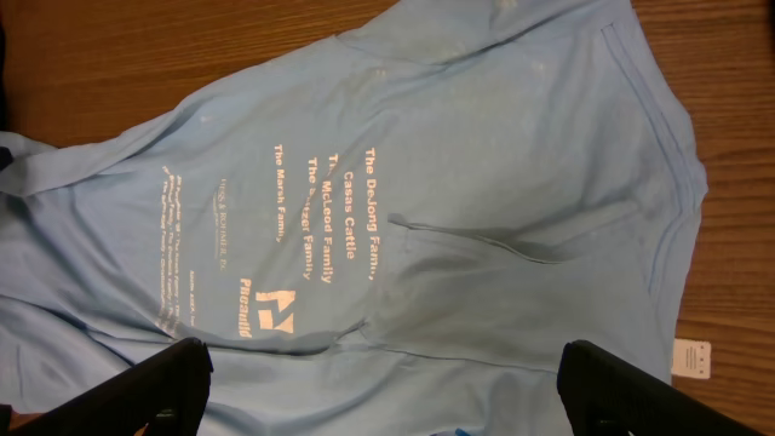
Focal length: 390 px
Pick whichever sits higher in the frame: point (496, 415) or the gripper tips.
the gripper tips
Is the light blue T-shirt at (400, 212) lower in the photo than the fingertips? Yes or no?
no
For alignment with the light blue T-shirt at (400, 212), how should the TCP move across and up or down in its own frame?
1.2 centimetres to the right, then 6.3 centimetres down
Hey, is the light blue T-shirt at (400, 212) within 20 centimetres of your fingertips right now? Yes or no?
no
